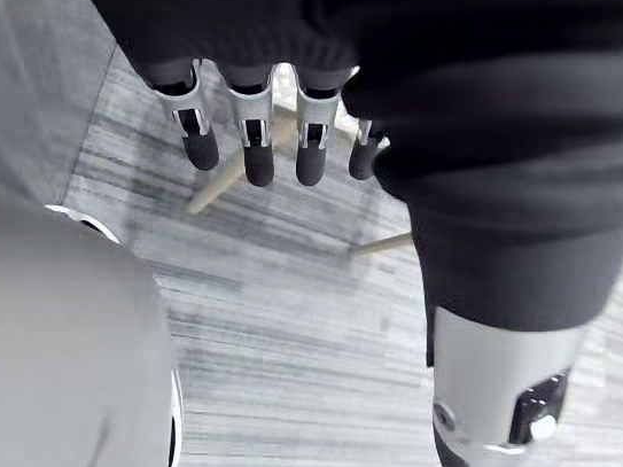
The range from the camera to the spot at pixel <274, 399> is 24.3 inches.
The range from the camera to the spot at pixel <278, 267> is 26.1 inches.
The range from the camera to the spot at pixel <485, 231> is 2.9 inches.
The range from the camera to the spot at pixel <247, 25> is 2.7 inches.
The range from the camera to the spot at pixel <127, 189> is 22.5 inches.
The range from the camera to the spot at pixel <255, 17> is 2.7 inches.
